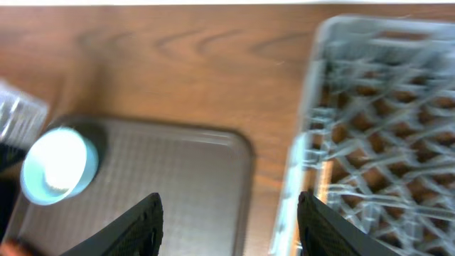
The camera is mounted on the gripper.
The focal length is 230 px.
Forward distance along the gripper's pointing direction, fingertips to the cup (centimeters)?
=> Approximately 28.1 cm
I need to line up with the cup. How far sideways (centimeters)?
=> 30.5 cm to the left
